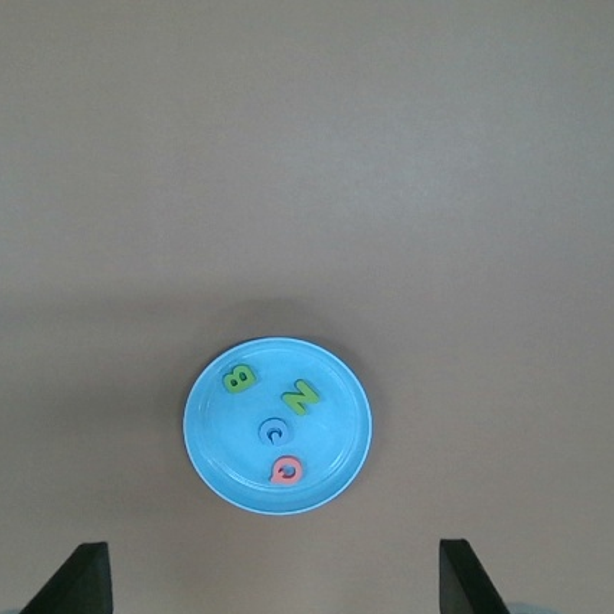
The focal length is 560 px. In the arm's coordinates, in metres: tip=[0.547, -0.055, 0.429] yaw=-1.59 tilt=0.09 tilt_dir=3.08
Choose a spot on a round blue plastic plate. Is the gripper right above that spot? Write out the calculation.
Round blue plastic plate: pixel (277, 417)
Spot straight below the gripper: (298, 322)
Gap right in the image ≈ -0.025 m
Gap up in the image ≈ -0.102 m
Image right, in the arm's axes = (cos(yaw), sin(yaw)) = (cos(-1.59), sin(-1.59)) = (-0.019, -1.000)
Image up, in the arm's axes = (-sin(yaw), cos(yaw)) = (1.000, -0.019)
Move = gap right * image right + gap up * image up = -0.025 * (-0.019, -1.000) + (-0.102) * (1.000, -0.019) = (-0.102, 0.027) m
Goal = tip + move = (0.547, -0.055) + (-0.102, 0.027) = (0.445, -0.028) m
Length of the move = sqrt((-0.102)^2 + 0.027^2) = 0.106 m
Lined up (within 0.02 m)? 0.106 >= 0.02, so no
